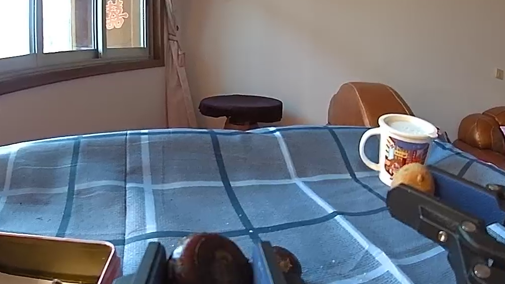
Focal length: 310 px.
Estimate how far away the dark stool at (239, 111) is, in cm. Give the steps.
Actual span: about 57.6 cm
Endpoints: (199, 109), (282, 115)
Apparent span = sqrt((282 - 199)^2 + (115 - 109)^2) = 83 px
Depth = focal length * actual span / apparent span = 310 * 57.6 / 83 = 215.1 cm
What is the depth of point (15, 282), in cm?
22.4
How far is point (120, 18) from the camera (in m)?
1.94
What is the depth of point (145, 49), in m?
2.17
